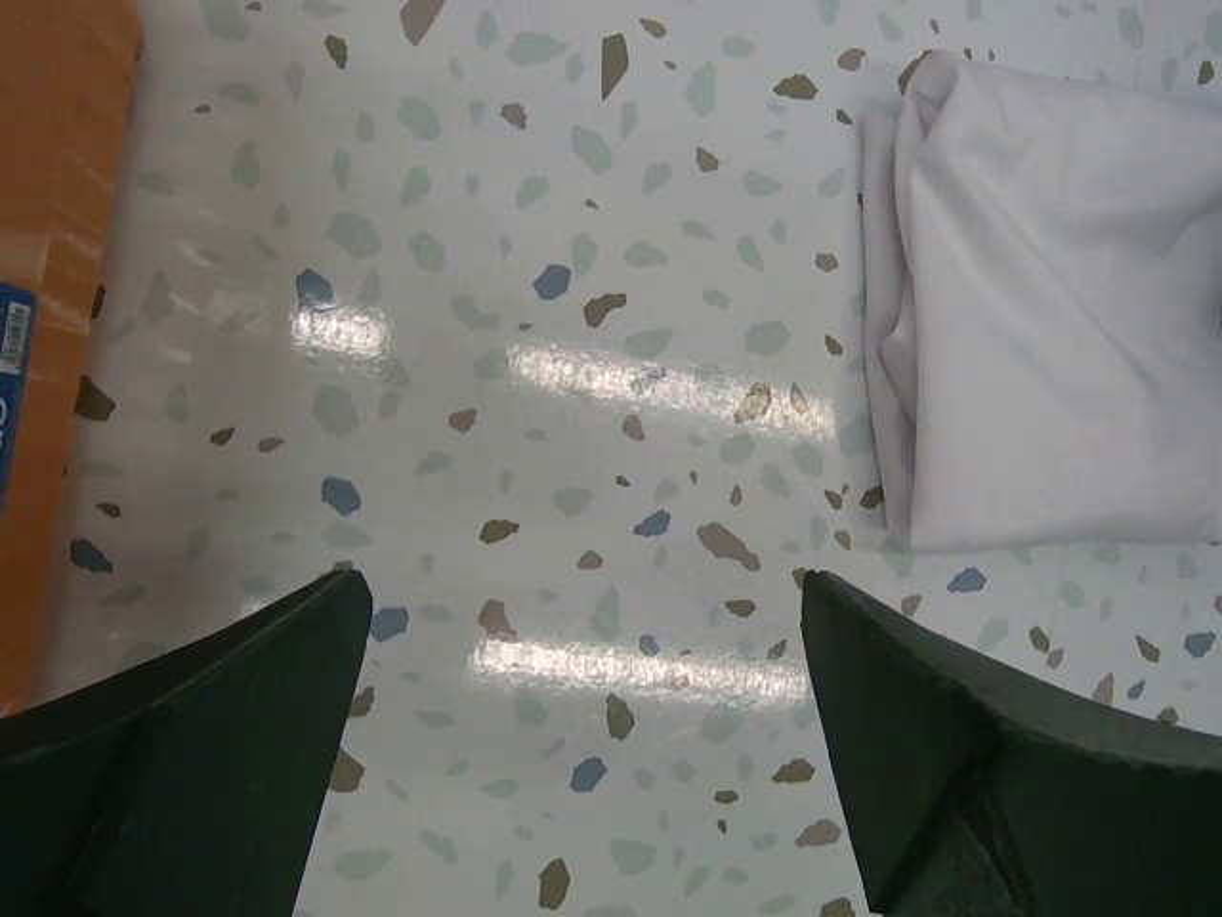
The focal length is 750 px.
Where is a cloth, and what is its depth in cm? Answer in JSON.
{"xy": [1041, 211], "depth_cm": 32.0}
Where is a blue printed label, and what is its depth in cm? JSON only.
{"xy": [20, 304], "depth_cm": 19.0}
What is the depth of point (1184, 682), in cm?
35.8
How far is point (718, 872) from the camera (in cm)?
30.9
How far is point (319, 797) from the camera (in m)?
0.12
